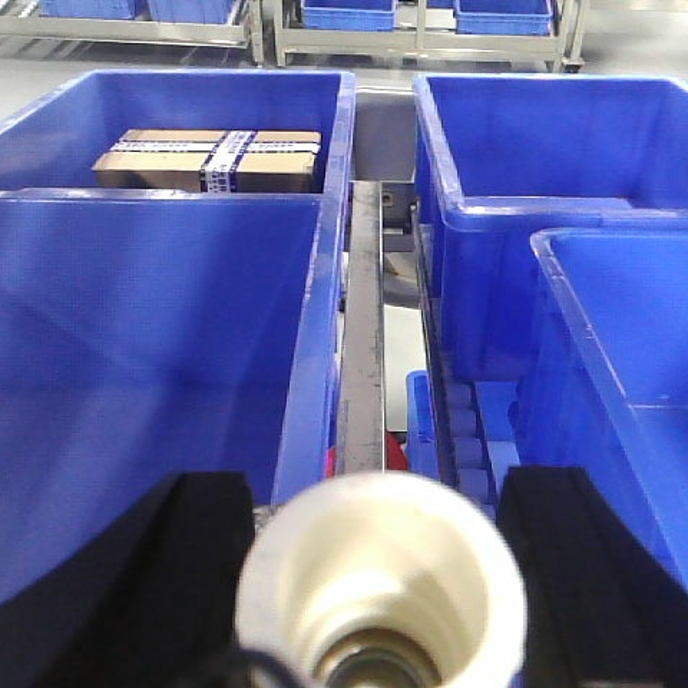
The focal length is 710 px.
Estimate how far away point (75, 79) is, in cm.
81.5
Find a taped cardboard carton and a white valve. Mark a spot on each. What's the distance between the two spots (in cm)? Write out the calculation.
Taped cardboard carton: at (207, 156), depth ≈ 79.4 cm
White valve: at (381, 566), depth ≈ 10.1 cm
Offset across the image ≈ 27.6 cm
Depth offset = 79.4 − 10.1 = 69.3 cm
Total distance = √(offset across the image² + depth offset²) = √(27.6² + 69.3²) = 74.6 cm
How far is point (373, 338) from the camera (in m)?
0.610
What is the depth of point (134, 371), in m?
0.563
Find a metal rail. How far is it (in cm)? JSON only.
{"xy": [363, 331], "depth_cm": 61.8}
